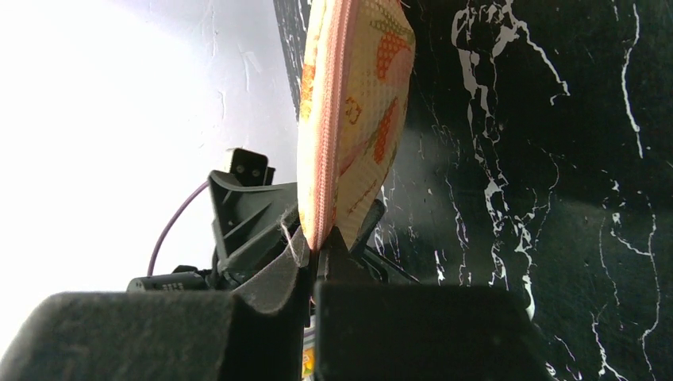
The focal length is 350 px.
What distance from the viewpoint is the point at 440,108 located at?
9.55 inches

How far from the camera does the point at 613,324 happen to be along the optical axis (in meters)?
0.154

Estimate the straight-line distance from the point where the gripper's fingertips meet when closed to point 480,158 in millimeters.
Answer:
124

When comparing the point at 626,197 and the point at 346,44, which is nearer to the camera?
the point at 346,44

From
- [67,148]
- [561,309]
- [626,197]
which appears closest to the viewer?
[626,197]

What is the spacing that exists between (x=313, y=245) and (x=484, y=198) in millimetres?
147

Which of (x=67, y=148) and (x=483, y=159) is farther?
(x=67, y=148)

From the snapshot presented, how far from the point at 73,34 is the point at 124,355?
821mm

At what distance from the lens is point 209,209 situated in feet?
2.404

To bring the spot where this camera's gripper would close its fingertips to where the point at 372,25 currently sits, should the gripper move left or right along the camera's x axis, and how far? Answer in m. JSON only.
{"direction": "right", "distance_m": 0.020}

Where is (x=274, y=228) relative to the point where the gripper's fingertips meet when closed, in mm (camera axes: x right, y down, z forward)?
(-34, 6, 82)

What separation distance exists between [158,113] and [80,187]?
20.5 centimetres

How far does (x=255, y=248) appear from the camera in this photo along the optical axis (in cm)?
23.8

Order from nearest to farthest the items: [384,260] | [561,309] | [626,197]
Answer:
[626,197] < [561,309] < [384,260]

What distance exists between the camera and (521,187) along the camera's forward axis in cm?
18.8

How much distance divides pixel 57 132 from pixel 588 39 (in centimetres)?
80.6

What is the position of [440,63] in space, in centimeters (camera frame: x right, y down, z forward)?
(7.0, -8.8, 23.1)

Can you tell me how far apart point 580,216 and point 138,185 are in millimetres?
739

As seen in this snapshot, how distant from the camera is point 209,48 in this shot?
694 millimetres

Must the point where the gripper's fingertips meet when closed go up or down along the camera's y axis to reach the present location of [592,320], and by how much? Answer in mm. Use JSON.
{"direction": "down", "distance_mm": 43}

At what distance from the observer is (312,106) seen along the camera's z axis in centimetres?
10.5

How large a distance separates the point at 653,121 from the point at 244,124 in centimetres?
69.5

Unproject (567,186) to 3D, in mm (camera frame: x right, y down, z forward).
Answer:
(109, -4, 161)

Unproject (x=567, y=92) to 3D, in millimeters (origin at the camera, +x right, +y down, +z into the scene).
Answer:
(102, -45, 151)

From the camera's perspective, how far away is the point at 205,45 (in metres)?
0.693

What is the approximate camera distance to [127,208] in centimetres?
68.8

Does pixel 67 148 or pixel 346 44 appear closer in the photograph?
pixel 346 44
